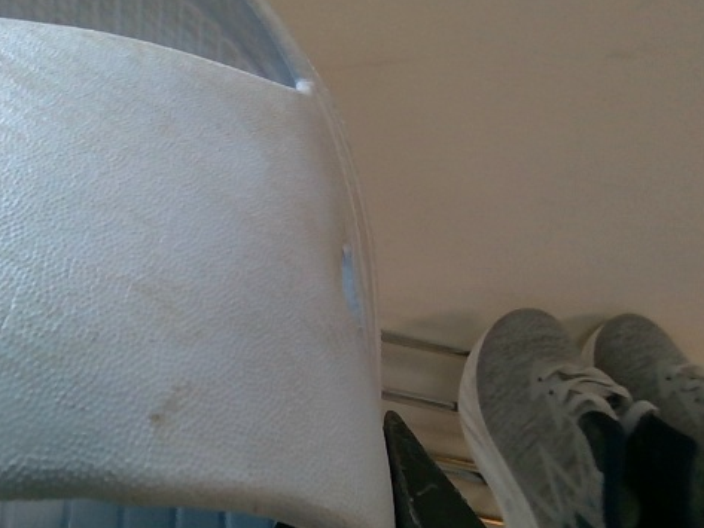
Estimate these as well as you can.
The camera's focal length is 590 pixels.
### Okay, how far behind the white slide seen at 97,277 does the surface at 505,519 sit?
0.317 m

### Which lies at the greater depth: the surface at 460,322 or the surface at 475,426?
the surface at 460,322

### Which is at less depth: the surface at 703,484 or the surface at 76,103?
the surface at 76,103

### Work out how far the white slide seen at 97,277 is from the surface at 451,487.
0.049 m

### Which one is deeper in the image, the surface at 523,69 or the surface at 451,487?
the surface at 523,69

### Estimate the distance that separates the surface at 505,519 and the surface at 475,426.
0.065 m

